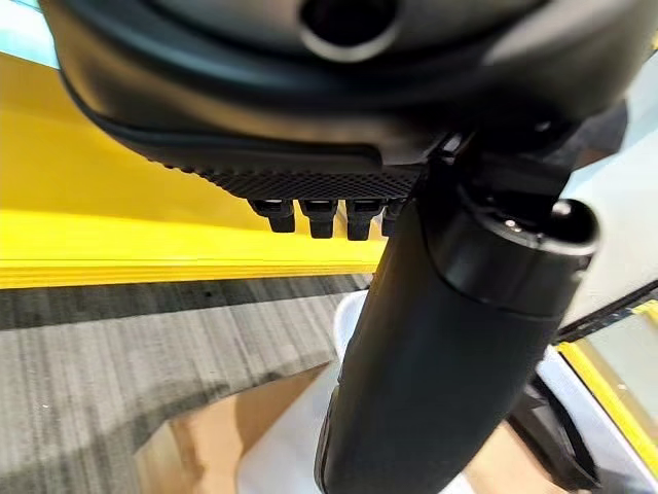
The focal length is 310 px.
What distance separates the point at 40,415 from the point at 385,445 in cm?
62.8

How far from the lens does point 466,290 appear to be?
69mm

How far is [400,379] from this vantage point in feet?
0.275

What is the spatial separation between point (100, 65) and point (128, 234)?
1.742ft

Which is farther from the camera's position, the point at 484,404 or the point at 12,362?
the point at 12,362

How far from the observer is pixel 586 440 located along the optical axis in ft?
1.563

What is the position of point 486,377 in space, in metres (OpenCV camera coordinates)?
(0.036, 0.030, 0.078)

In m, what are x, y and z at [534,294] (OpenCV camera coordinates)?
(0.040, 0.007, 0.065)

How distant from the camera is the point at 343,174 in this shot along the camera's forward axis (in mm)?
74

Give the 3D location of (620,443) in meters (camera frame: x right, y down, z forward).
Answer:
(0.407, 0.270, 0.448)

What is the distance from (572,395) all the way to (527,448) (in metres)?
0.133

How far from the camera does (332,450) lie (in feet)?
0.371

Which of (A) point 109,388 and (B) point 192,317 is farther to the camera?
(B) point 192,317

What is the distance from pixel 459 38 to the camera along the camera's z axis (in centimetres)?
4.1

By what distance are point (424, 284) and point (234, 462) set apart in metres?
0.462

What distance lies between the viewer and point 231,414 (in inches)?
17.67

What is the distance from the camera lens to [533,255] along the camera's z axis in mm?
61

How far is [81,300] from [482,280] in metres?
0.765

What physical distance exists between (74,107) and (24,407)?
51.9 centimetres

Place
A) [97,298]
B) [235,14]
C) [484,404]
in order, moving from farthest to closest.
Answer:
[97,298] → [484,404] → [235,14]

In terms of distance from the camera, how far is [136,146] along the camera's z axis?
0.204ft

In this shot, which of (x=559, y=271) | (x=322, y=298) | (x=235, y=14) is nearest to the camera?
(x=235, y=14)

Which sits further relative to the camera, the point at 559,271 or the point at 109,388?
the point at 109,388
